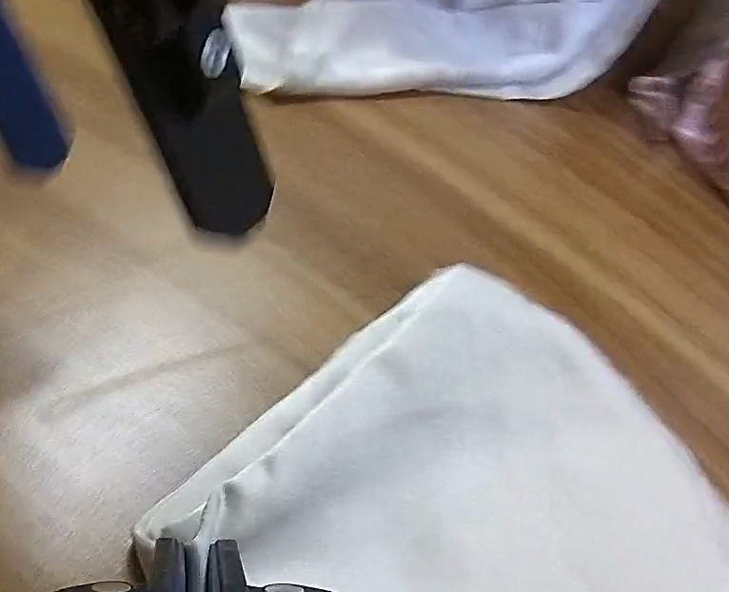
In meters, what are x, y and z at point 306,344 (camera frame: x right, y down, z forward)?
(-0.020, 0.017, 0.250)

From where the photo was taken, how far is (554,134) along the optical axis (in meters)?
0.450

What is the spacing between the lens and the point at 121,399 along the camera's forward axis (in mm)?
209

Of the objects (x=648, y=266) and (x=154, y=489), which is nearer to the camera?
(x=154, y=489)

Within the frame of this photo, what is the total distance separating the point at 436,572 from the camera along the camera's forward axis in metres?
0.179

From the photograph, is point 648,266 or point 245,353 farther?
point 648,266

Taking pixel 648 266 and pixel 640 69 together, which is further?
pixel 640 69

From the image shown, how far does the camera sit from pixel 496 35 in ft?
1.619

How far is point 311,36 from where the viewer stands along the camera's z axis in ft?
1.323

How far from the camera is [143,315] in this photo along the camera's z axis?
23.2cm

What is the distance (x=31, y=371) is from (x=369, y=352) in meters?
0.106

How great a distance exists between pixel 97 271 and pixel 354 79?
20.2cm

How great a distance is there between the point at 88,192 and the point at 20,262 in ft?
0.148

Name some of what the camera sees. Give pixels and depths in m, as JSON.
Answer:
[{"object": "folded cloth", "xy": [500, 489], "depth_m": 0.203}, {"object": "desk", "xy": [43, 337], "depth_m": 0.212}]

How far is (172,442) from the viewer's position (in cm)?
20.6

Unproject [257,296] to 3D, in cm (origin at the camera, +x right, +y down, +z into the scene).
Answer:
(-3.8, 0.0, 25.6)

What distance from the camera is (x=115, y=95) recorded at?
307 mm
